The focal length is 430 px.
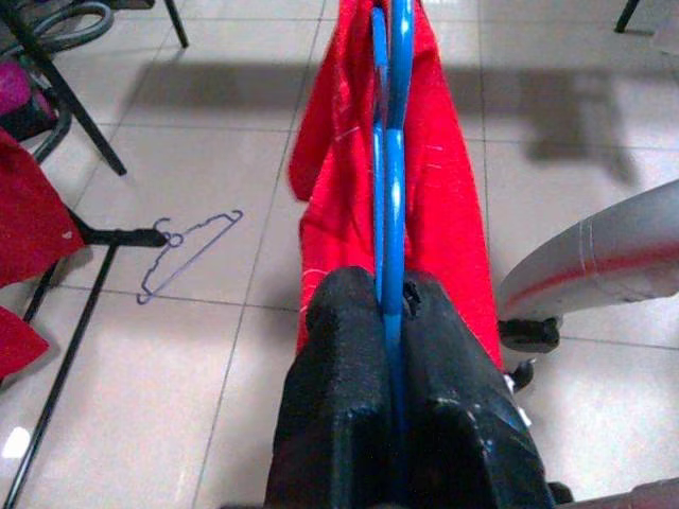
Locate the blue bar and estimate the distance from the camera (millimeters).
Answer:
(393, 160), 85 millimeters

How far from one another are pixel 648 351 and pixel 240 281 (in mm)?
869

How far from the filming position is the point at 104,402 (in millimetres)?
891

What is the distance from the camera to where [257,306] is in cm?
95.7

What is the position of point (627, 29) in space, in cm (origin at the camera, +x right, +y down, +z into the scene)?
(83.1, -65.9, 126.3)

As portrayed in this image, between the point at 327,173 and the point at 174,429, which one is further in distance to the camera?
the point at 174,429

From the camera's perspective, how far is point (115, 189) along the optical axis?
1.148 m

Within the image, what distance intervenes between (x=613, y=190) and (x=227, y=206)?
94.2cm

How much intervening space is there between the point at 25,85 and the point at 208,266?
0.716m

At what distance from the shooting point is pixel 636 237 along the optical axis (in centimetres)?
38.8

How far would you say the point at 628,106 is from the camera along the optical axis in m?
1.139

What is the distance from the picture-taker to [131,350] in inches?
36.97

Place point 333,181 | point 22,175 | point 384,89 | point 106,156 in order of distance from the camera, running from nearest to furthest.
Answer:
point 384,89
point 333,181
point 22,175
point 106,156

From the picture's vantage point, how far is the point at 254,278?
989mm

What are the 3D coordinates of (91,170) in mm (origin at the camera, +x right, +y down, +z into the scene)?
(-699, -230, 1186)

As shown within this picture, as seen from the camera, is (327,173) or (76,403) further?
(76,403)

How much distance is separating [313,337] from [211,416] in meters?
0.888

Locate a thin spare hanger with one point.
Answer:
[191, 256]

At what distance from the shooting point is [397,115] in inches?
3.41
